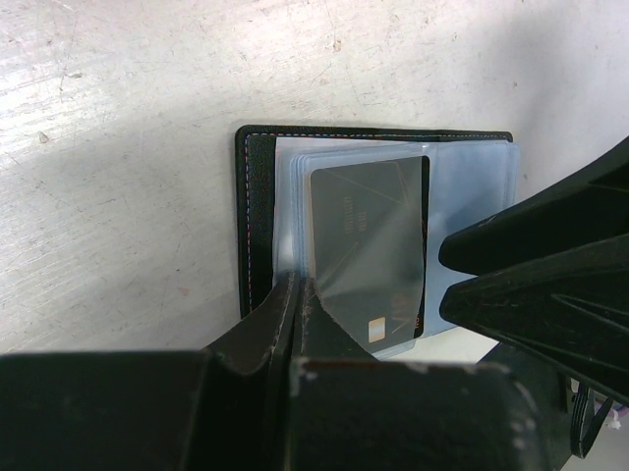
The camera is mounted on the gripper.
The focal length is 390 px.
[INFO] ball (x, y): not in this picture
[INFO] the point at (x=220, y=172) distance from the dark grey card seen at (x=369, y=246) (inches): 2.6
